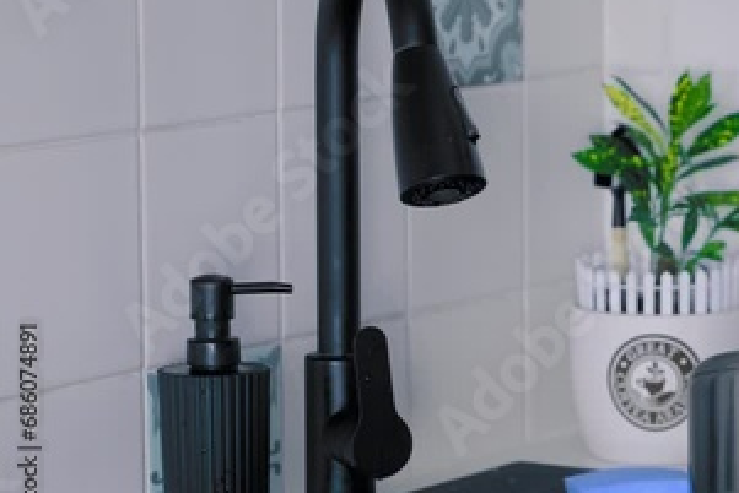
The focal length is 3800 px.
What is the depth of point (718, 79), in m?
2.969
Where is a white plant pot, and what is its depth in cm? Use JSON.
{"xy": [644, 378], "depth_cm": 281.5}
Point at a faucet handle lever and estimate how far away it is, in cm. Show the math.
Pixel: (374, 410)
Edges: (369, 327), (379, 477)
Size in the image = sqrt((379 - 369)^2 + (477 - 327)^2) = 150 px
Actual size: about 10.1 cm
Depth = focal length * actual size / size in the image = 3800 * 10.1 / 150 = 255.9 cm
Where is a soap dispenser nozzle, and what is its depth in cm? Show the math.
Pixel: (219, 320)
Edges: (197, 371), (236, 283)
Size in the image = sqrt((236 - 197)^2 + (371 - 283)^2) = 96 px
Actual size: about 6.3 cm
Depth = focal length * actual size / size in the image = 3800 * 6.3 / 96 = 249.4 cm
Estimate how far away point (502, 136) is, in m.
2.860
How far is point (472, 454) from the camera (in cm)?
284.7
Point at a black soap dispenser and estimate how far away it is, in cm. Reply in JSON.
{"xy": [217, 432], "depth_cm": 246.2}
